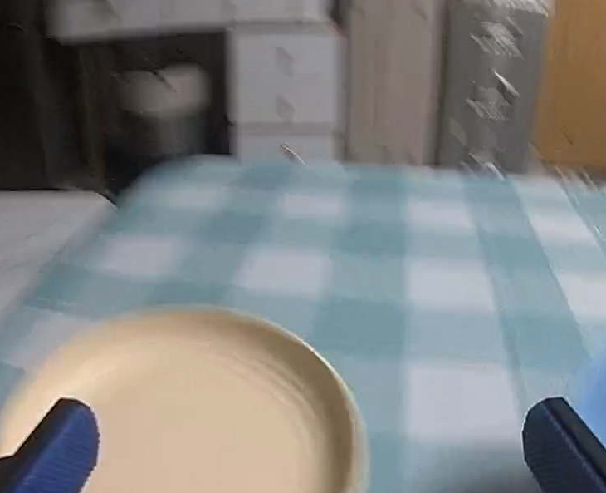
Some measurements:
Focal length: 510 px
Say how much deeper the surface at (12, 101) sits than the surface at (122, 258).

1118 mm

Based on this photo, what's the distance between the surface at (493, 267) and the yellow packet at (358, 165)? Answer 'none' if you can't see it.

none

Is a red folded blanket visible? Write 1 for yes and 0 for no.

0

Find the checked table and give the pixel. Answer 'none' if you can't see it.

(398, 242)

